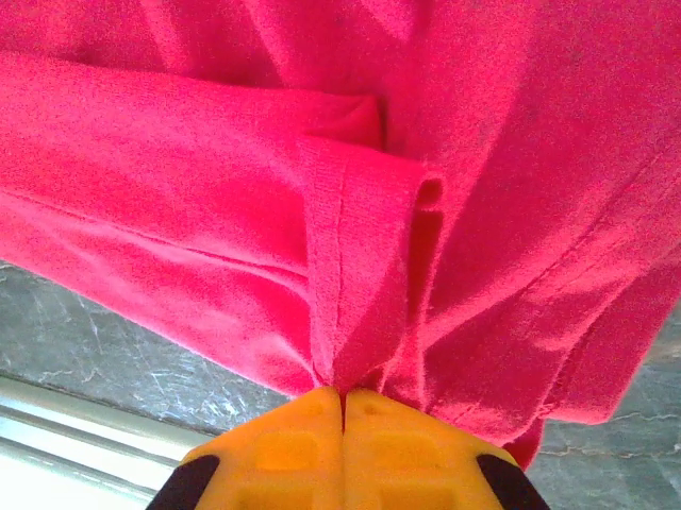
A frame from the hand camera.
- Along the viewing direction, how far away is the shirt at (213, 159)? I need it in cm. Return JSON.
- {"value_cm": 10.4}
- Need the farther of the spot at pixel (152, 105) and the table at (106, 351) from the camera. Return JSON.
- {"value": "table at (106, 351)"}
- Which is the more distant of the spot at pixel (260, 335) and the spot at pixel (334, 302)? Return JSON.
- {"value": "spot at pixel (260, 335)"}
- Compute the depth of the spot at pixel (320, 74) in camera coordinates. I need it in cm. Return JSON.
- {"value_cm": 9.2}
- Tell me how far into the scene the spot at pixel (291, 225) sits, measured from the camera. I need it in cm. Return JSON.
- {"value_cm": 10.6}
